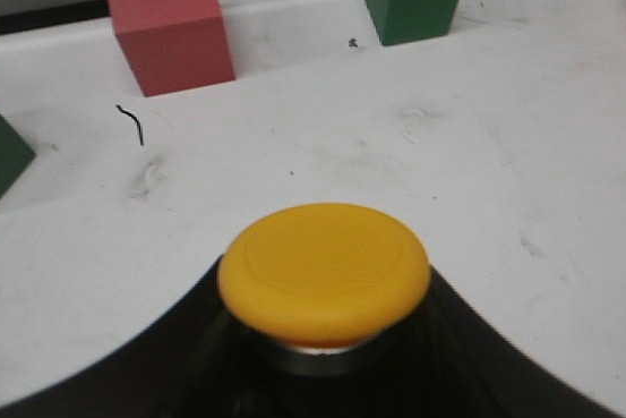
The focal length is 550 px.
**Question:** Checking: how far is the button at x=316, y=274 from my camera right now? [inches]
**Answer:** About 3.8 inches.

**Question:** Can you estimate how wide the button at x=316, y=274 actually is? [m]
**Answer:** About 0.037 metres.

